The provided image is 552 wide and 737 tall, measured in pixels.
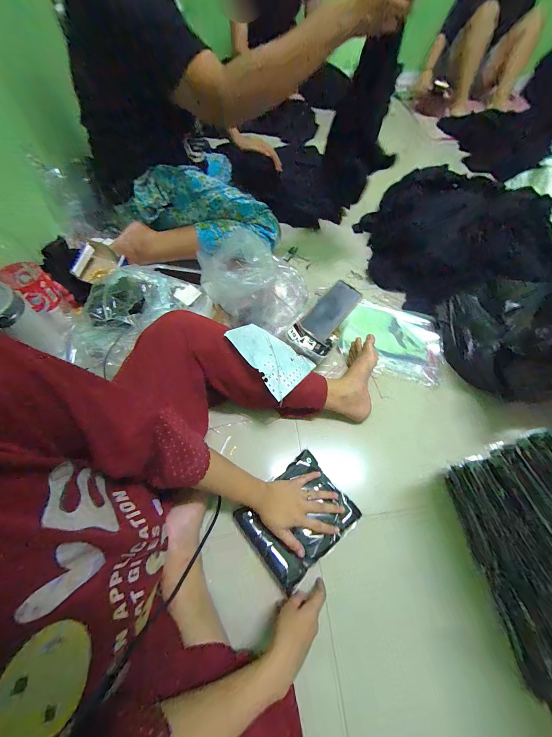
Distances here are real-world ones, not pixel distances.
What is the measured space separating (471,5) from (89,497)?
2.609 m

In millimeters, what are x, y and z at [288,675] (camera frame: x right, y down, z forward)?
(15, 379, 334)

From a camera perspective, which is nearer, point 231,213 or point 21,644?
point 21,644

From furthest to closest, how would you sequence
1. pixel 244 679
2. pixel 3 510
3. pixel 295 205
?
pixel 295 205, pixel 244 679, pixel 3 510

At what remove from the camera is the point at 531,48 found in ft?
4.944

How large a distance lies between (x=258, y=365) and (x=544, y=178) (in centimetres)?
126.4

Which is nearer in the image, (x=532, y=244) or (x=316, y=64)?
(x=316, y=64)

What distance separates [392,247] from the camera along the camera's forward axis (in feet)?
2.792

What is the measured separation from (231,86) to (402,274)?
2.055 feet

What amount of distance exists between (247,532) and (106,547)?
294 millimetres

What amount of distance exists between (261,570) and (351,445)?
36.5 cm

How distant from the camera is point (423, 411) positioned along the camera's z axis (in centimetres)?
68.0

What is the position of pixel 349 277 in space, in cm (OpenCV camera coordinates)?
(23.4, -29.2, 86.7)

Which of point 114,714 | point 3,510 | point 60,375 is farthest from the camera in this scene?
point 114,714

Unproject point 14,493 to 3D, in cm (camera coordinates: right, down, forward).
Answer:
(-17.9, 8.6, 18.5)

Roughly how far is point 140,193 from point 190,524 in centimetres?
77.7

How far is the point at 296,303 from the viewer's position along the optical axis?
71.7 centimetres

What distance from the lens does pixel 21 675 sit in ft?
0.603

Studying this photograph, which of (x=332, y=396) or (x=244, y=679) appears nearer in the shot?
(x=244, y=679)

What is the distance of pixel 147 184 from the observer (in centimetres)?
69.0

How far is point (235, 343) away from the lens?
1.675 feet

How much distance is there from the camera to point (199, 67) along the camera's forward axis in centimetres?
47.6

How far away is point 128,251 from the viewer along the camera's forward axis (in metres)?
0.737
